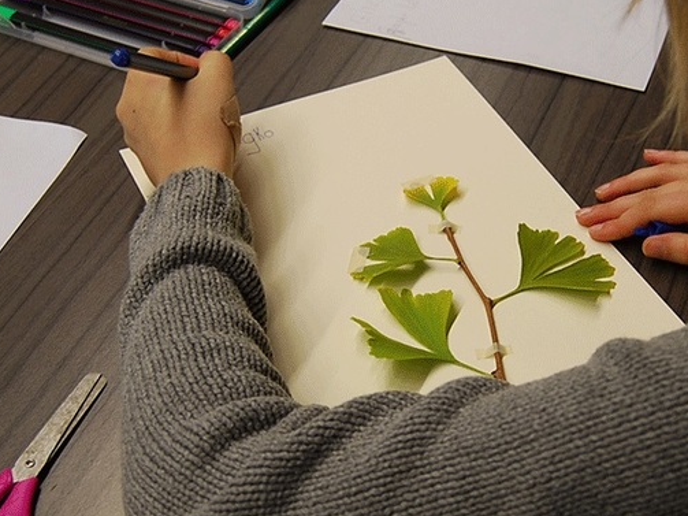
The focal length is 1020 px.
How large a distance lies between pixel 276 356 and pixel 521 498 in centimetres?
24

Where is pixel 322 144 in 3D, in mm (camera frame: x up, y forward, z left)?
(90, 814, 17)

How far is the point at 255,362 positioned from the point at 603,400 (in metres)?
0.22

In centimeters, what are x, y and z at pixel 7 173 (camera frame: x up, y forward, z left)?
(7, 84, 26)

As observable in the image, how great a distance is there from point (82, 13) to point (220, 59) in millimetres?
174

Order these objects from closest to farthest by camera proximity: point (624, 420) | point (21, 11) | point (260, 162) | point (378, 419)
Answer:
1. point (624, 420)
2. point (378, 419)
3. point (260, 162)
4. point (21, 11)

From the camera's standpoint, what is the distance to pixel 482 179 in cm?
76

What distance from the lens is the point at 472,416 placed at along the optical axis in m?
0.52

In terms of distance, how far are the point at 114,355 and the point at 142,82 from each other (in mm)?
236

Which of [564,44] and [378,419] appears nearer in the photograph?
[378,419]

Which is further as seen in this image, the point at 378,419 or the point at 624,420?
the point at 378,419

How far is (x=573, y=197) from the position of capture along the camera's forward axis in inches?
29.3

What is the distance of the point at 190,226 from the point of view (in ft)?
2.25

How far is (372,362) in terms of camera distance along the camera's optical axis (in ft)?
2.18

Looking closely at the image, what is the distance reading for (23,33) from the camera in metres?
0.95

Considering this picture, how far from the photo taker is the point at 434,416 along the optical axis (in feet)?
1.72

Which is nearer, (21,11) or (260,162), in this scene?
(260,162)

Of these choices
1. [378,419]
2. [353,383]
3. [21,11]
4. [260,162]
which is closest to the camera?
[378,419]

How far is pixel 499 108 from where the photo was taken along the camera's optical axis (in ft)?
2.69

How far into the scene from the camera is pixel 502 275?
2.30 feet

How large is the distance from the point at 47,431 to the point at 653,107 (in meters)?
0.51

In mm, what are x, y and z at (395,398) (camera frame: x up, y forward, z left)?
(-78, 564, -29)

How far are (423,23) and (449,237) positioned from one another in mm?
257
